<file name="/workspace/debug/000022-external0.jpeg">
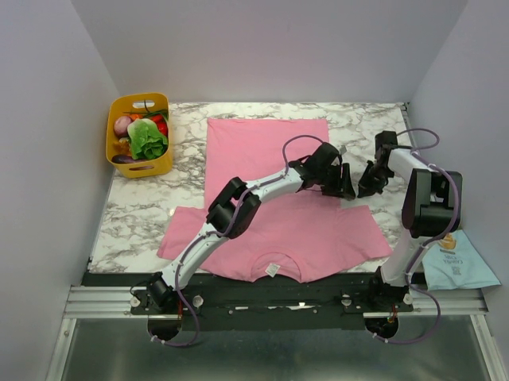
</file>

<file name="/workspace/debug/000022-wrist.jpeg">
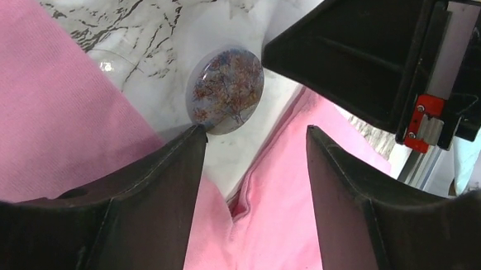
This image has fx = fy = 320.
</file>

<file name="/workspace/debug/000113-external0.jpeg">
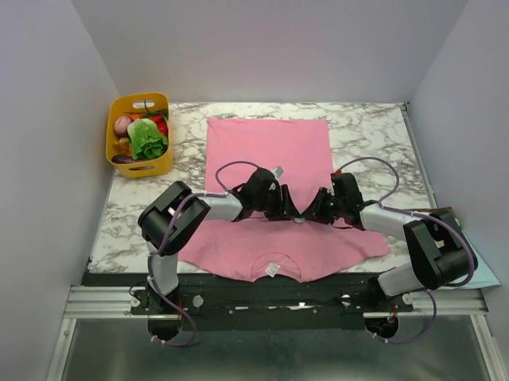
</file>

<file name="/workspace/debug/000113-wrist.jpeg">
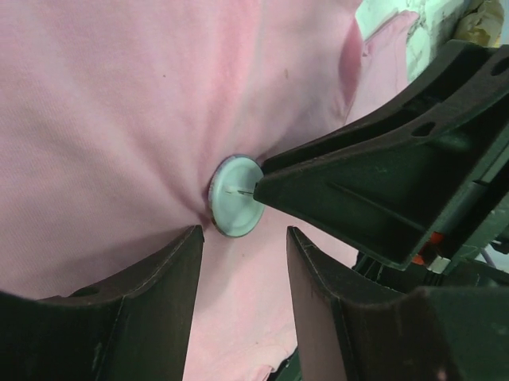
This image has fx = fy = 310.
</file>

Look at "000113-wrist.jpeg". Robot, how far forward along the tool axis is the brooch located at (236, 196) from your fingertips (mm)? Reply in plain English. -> 21 millimeters from the fingertips.
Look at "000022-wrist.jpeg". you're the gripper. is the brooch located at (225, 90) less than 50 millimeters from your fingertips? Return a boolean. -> True
